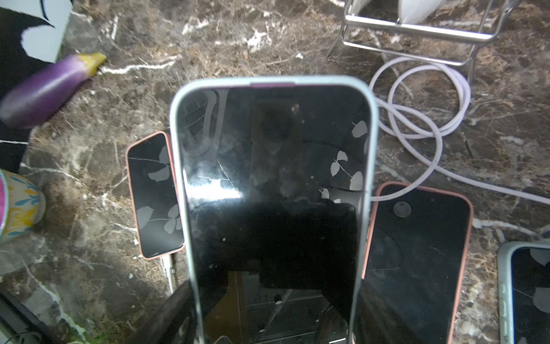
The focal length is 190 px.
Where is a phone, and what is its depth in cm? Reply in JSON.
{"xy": [153, 194], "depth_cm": 26.0}
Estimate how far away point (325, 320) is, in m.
0.093
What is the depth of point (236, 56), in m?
0.256
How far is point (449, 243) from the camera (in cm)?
16.6
